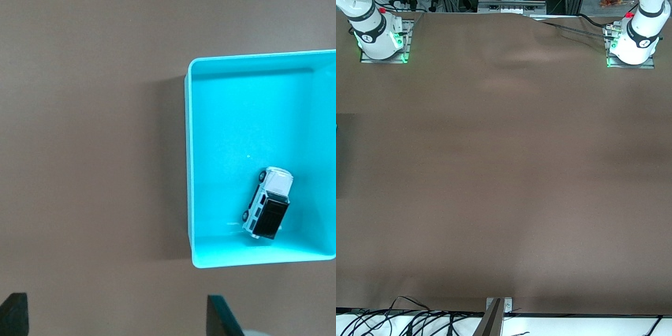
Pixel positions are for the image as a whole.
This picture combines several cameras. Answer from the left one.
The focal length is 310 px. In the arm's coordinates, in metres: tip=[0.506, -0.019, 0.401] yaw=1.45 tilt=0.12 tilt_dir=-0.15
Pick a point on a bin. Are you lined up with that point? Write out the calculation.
Bin: at (190, 157)
Where the gripper would land: (133, 171)
Offset right in the picture ≈ 0.088 m
Offset up in the picture ≈ 0.036 m
Picture right, in the arm's axes = (cos(yaw), sin(yaw)) = (cos(1.45), sin(1.45)) = (0.121, 0.993)
Picture up, in the arm's axes = (-sin(yaw), cos(yaw)) = (-0.993, 0.121)
Move = offset right × picture right + offset up × picture up = 0.088 × (0.121, 0.993) + 0.036 × (-0.993, 0.121) = (-0.025, 0.092) m
New position = tip + move = (0.506, -0.019) + (-0.025, 0.092) = (0.481, 0.073) m
Distance to move = √((-0.025)² + 0.092²) = 0.095 m
Lined up (within 0.02 m)? 0.095 ≥ 0.02, so no
